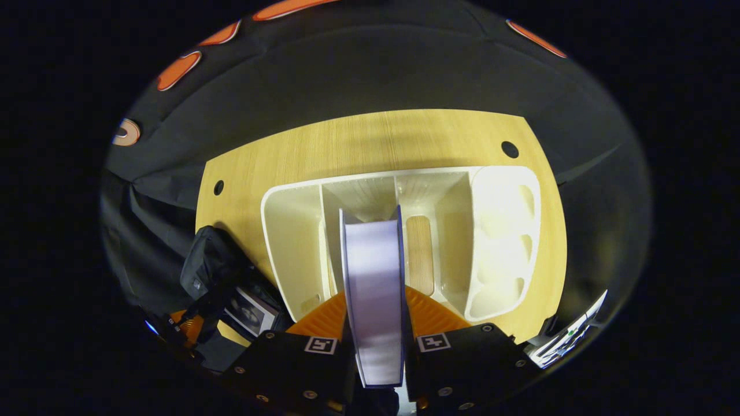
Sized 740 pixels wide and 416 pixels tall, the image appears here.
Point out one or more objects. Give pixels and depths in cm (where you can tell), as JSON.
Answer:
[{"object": "book", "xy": [250, 312], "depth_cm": 32.4}, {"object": "open schoolbag", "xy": [211, 271]}, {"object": "white bookshelf", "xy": [289, 242], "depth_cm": 25.6}]

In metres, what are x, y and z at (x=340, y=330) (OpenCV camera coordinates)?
(-0.016, 0.074, 0.081)

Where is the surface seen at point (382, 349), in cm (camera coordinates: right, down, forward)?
(0.8, 10.3, 9.0)

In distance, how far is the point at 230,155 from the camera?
458 millimetres

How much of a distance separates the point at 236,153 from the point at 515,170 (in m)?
0.69

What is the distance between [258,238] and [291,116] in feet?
1.13

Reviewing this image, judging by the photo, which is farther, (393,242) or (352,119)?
(352,119)

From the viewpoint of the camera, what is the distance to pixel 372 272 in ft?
0.34

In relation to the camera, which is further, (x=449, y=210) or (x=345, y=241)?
(x=449, y=210)

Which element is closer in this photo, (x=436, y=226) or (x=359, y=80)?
(x=359, y=80)

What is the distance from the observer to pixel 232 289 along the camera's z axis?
331 millimetres

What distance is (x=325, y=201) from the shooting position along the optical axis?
0.20m

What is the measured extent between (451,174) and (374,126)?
0.29 metres

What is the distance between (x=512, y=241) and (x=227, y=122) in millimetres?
589

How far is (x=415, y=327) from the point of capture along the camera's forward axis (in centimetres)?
8.1

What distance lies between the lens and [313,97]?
0.29 m

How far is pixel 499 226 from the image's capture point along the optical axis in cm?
17.6

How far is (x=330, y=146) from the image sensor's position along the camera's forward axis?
1.330 feet
